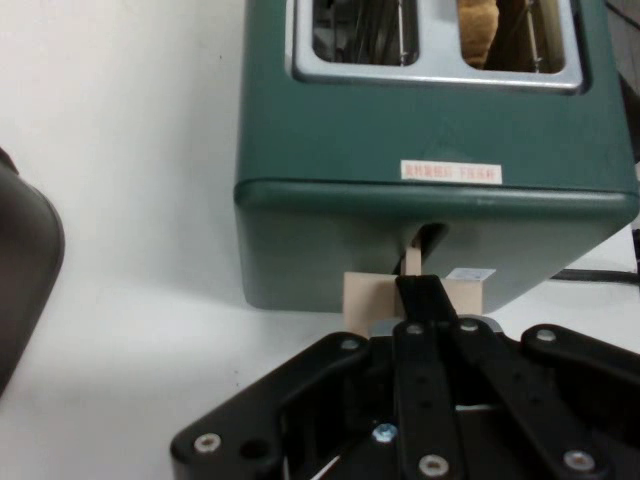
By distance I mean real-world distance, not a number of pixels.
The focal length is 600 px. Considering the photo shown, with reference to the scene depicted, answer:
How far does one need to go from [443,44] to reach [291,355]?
18.0 centimetres

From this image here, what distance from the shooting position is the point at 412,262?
0.208 meters

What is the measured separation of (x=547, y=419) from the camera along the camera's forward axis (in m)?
0.104

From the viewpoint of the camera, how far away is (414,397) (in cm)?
11.5

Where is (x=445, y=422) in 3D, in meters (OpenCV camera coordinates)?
(0.022, 0.032, 0.105)

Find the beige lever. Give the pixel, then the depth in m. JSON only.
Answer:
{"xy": [374, 298], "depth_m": 0.213}

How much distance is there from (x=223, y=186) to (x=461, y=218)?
187mm

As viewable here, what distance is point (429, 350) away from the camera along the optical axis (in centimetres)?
13.5

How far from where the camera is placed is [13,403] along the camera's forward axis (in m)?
0.297

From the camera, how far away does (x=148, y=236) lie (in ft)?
1.078

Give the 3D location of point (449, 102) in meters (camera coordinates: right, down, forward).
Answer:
(0.040, -0.042, 0.186)

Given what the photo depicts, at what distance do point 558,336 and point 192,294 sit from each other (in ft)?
0.699

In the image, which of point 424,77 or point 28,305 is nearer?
point 424,77

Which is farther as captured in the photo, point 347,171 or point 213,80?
point 213,80

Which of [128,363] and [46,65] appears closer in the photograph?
[128,363]

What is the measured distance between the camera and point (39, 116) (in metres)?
0.349

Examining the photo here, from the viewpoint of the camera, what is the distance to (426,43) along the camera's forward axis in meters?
0.193

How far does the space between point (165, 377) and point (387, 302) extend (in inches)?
5.77
